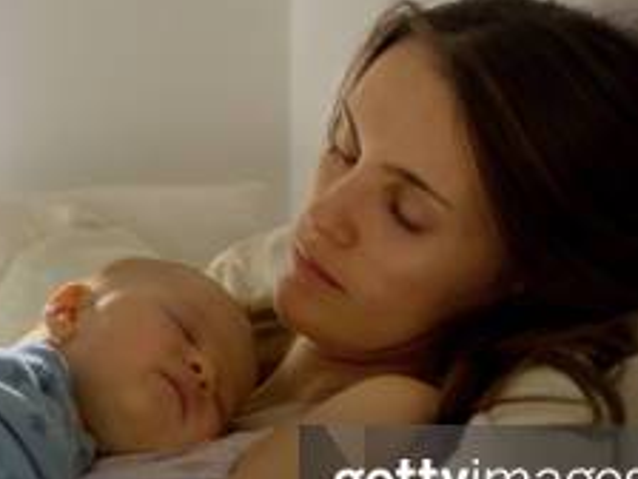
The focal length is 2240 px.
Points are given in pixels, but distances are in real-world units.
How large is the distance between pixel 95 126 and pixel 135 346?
62.3 inches

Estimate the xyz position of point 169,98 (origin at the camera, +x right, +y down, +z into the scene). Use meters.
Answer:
(-0.21, -0.20, 3.19)

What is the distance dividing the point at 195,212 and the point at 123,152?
376 mm

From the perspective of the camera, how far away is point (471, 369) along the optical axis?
158 cm

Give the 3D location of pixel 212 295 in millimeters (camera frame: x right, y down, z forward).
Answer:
(-80, 41, 1679)

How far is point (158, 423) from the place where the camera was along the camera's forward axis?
162 centimetres

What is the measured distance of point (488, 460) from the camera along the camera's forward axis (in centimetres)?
145

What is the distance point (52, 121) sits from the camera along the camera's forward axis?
315 cm

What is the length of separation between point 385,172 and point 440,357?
0.15 metres

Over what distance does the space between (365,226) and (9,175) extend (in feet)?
5.00

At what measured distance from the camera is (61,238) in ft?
8.63

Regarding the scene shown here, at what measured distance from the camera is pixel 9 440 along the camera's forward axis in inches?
57.7

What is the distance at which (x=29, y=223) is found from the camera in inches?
106

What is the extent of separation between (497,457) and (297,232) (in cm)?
33

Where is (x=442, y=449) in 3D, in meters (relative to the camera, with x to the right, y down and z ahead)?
(0.08, 0.14, 1.52)

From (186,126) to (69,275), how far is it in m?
0.65

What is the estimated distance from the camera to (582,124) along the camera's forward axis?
172cm

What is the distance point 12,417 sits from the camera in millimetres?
1480
